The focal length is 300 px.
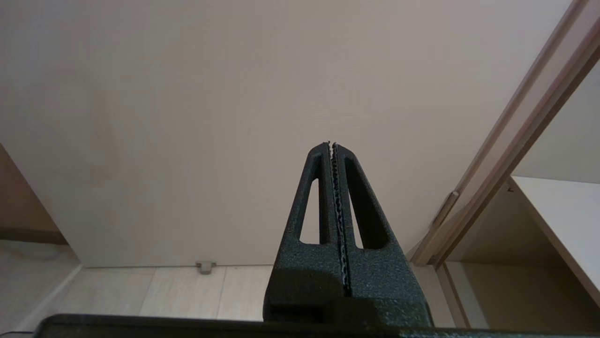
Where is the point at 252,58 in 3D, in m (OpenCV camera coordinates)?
(-0.073, -0.174, 0.467)

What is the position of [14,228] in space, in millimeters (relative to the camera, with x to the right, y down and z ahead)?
(-834, 170, 877)

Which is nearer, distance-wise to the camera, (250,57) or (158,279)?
(250,57)

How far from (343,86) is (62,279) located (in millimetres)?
894

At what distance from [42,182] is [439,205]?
891 millimetres

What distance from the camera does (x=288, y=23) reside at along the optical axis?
1.428 feet

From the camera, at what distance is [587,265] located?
1.601ft

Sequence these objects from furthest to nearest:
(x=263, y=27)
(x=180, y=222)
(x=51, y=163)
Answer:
(x=180, y=222)
(x=51, y=163)
(x=263, y=27)

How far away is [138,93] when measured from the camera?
1.631 feet

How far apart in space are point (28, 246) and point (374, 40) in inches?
42.15

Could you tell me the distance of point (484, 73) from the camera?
49.8 cm

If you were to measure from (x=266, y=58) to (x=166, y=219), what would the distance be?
1.542 feet

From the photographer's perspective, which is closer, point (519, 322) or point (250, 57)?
point (250, 57)

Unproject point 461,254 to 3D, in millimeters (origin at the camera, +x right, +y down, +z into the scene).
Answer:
(453, 235, 832)

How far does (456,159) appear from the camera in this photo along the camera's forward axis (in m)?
0.632

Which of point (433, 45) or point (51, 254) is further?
point (51, 254)

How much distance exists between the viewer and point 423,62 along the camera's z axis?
482mm

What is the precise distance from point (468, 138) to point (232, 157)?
0.472 meters

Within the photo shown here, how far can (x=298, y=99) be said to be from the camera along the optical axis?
20.48 inches

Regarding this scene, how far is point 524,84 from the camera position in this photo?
511 mm

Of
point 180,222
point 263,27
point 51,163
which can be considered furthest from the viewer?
point 180,222

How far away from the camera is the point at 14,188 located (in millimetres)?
766

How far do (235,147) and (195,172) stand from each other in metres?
0.110
